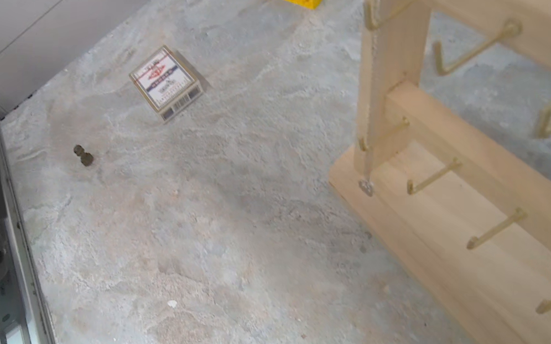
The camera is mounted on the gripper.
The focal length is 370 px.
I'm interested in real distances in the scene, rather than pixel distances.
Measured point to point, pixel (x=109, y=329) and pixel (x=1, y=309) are 14 centimetres apart.
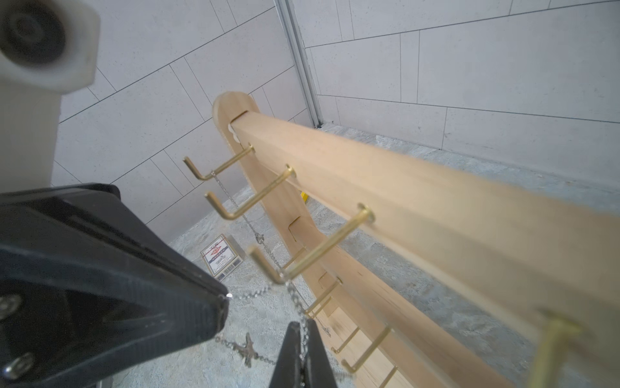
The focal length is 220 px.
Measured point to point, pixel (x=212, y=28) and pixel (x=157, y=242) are 60 centimetres apart.
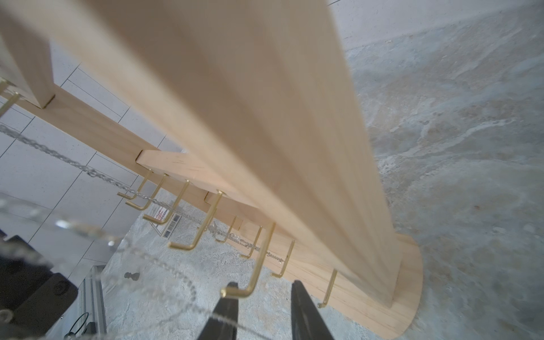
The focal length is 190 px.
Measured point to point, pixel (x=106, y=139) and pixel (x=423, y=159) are 33 centimetres apart.
